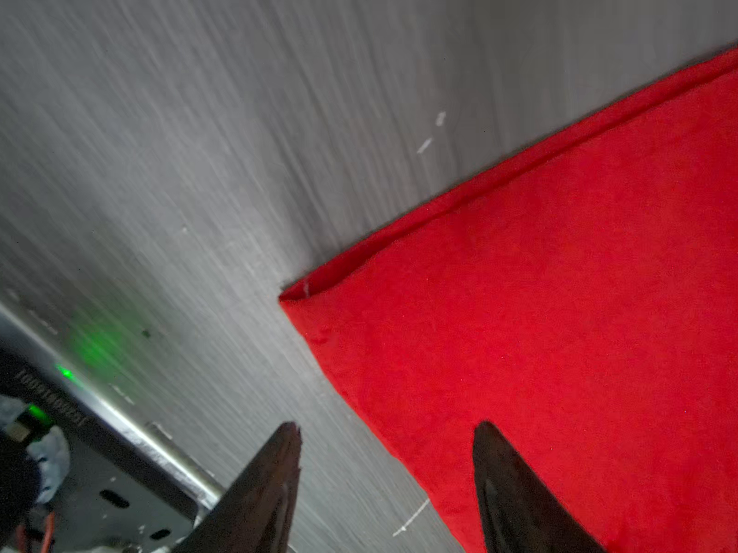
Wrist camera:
[request] Can you estimate how far the surface at (654, 472) is from the surface at (177, 173) (cm)?
[reply] 38.7 centimetres
[request] how far the surface at (24, 219) from the surface at (541, 255)
(in cm)
[reply] 21.7 centimetres
[request] What's the camera depth reading for the surface at (541, 255) (cm)?
[reply] 15.8 centimetres
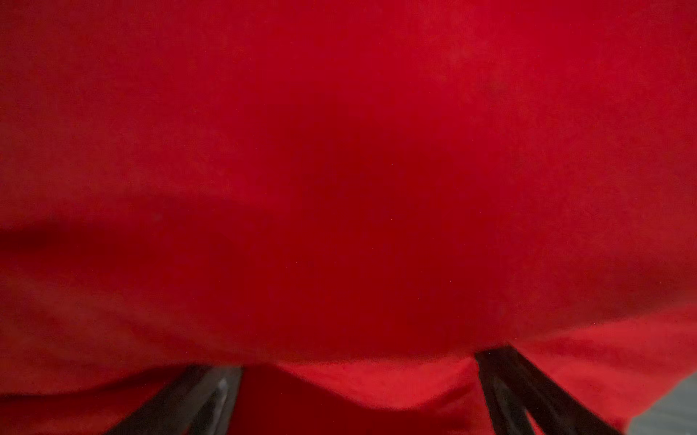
[request] Can you estimate how far the surface at (517, 347) is from the surface at (457, 376) (cm)?
[reply] 3.2 centimetres
[request] how far the surface at (437, 414) from the surface at (543, 363)
(in cm)
[reply] 5.6 centimetres
[request] What's the camera depth reading for the surface at (202, 342) (cm)?
[reply] 8.1 centimetres
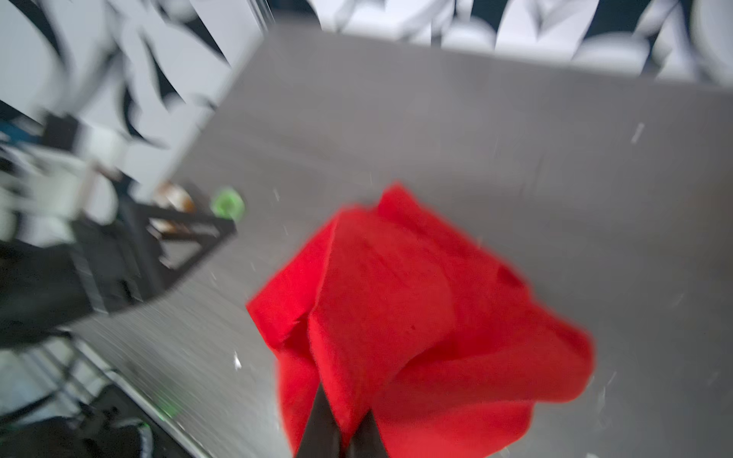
[request] Can you estimate how far the surface at (216, 68) is from the surface at (188, 193) (cm)?
[reply] 30.6 centimetres
[request] how far the surface at (447, 75) from the surface at (290, 77)
(in cm)
[reply] 30.5 centimetres
[request] What's the camera depth reading for the surface at (216, 68) (cm)?
[reply] 59.1 centimetres
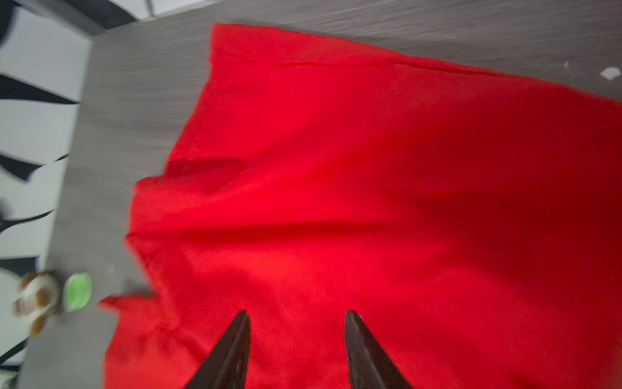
[request] Can you estimate how far the surface at (52, 149) is from the surface at (93, 27) (cm)?
[reply] 25.5 centimetres
[request] how far the surface at (377, 211) from the surface at (282, 151)
(in cm)
[reply] 10.0 centimetres
[request] What's the camera depth reading for the surface at (377, 211) (cm)?
[reply] 16.8 centimetres
